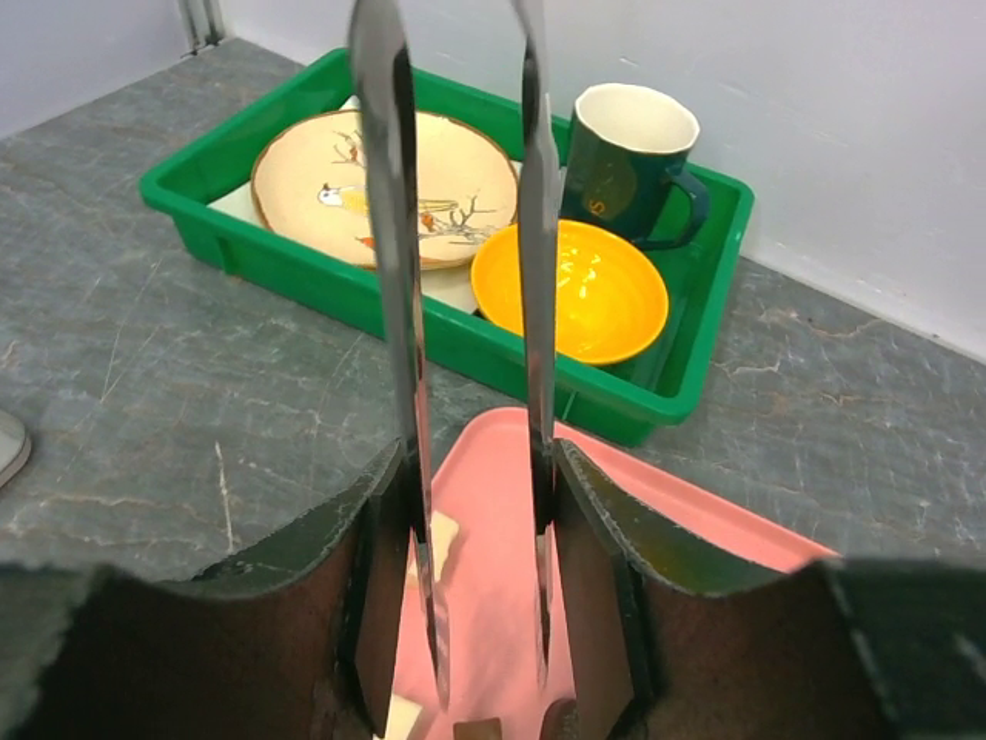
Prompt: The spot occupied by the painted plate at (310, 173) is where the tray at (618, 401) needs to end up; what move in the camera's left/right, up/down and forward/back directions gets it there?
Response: left by 20.7 centimeters, up by 16.8 centimeters, forward by 13.5 centimeters

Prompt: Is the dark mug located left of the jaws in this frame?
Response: no

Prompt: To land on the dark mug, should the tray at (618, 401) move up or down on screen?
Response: up

